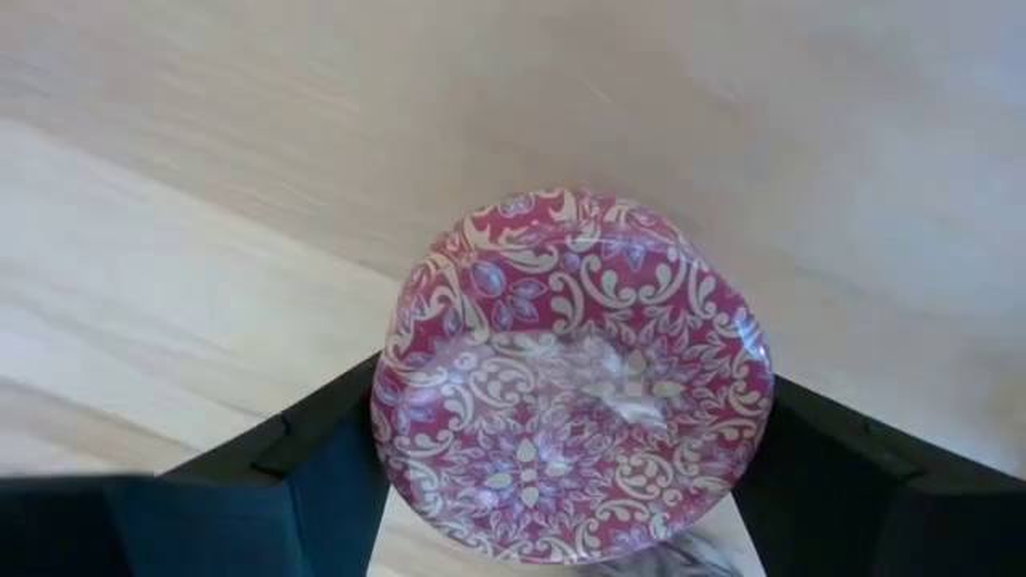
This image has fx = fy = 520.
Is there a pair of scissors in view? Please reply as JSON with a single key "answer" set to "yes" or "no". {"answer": "no"}
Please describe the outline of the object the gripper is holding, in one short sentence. It has a round outline.
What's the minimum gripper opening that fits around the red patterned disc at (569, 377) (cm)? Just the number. 6.1
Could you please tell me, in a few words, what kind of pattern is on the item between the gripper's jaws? Floral pattern with scrolls
